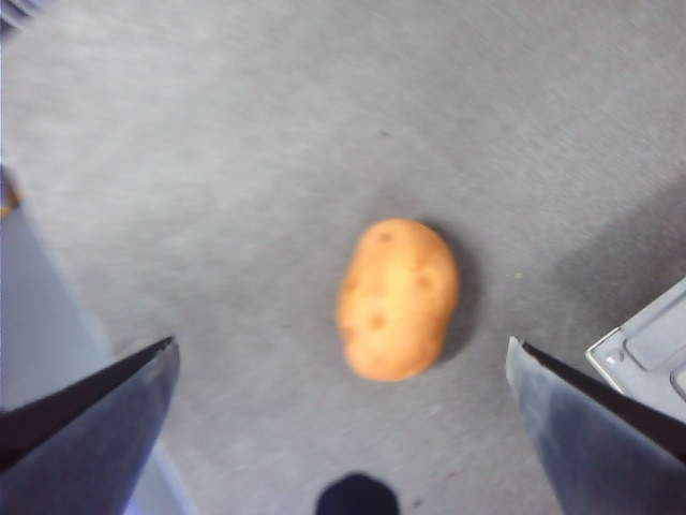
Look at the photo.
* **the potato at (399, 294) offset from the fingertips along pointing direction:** 0.11 m
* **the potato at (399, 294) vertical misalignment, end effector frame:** down: 0.04 m
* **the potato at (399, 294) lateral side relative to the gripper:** right
